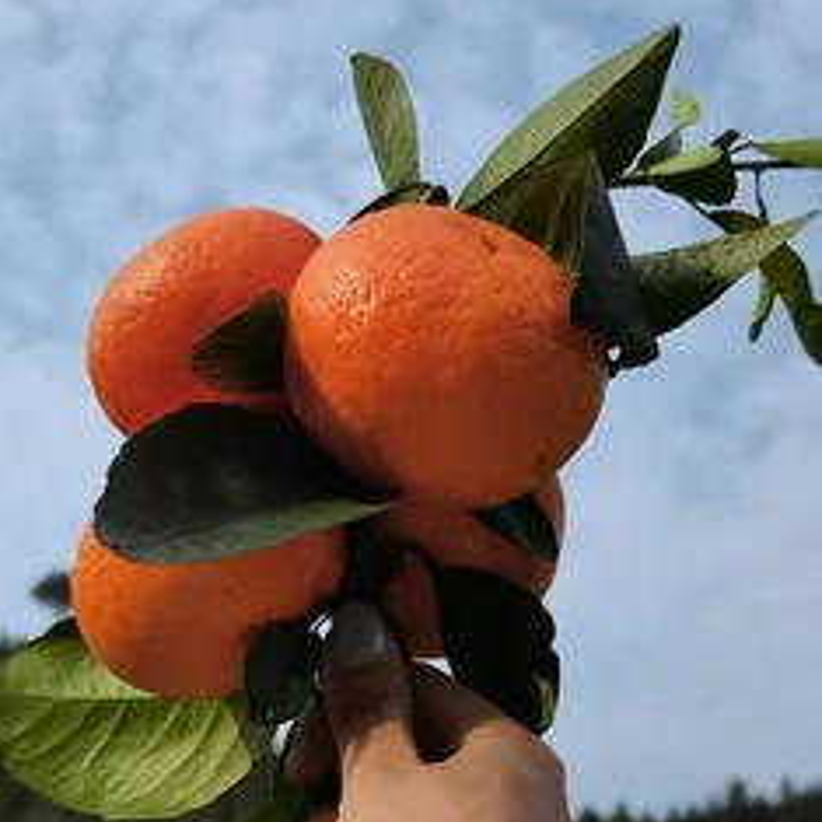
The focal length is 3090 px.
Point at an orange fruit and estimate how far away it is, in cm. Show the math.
Position in the image: (442, 358)
Opposite edges: (299, 278), (582, 438)
Size in pixels = sqrt((582 - 299)^2 + (438 - 278)^2) = 325 px
True size ≈ 6.8 cm
Distance = focal length * true size / size in pixels = 3090 * 6.8 / 325 = 64.7 cm
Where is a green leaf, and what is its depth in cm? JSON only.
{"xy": [106, 736], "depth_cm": 72.2}
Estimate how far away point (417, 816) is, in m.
0.62
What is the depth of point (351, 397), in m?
0.65
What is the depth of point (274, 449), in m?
0.66
